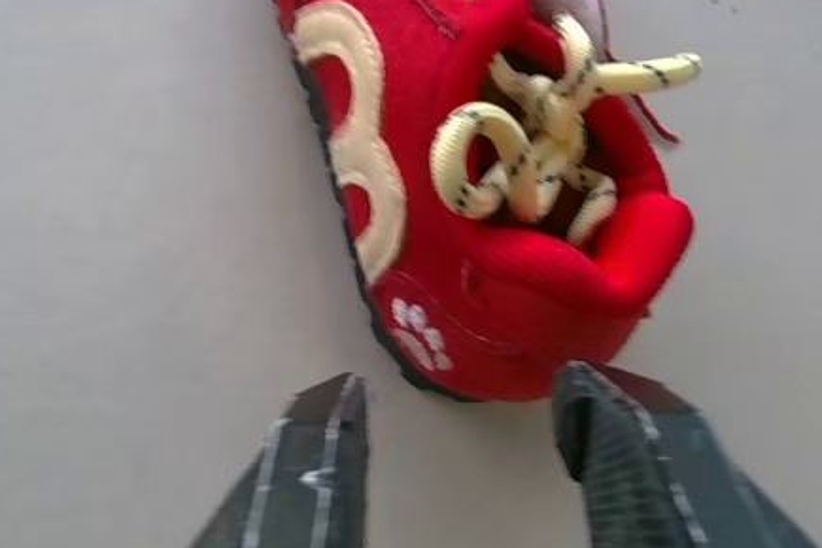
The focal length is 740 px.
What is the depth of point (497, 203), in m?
0.117
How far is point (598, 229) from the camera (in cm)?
12.8
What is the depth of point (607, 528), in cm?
8.2
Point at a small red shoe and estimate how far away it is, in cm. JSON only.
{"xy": [516, 225], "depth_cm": 12.1}
